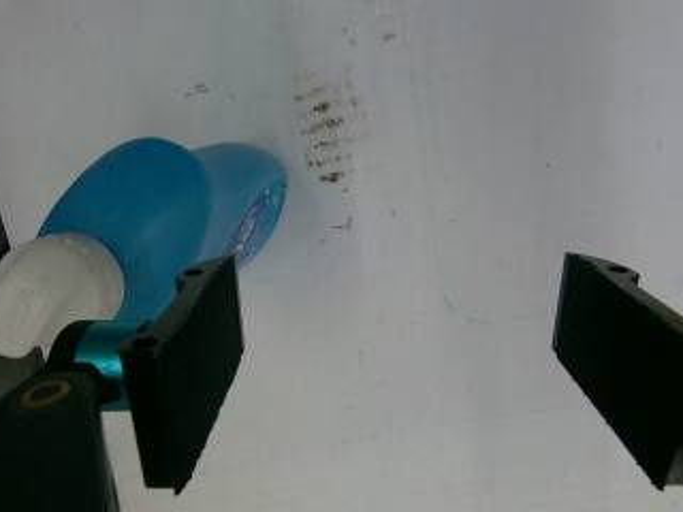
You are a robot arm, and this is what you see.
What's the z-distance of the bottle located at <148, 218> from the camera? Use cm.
Roughly 15.5 cm.
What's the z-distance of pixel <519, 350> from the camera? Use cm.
Roughly 32.8 cm.
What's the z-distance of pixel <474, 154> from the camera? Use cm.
Roughly 30.3 cm.
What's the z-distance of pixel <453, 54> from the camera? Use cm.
Roughly 29.1 cm.
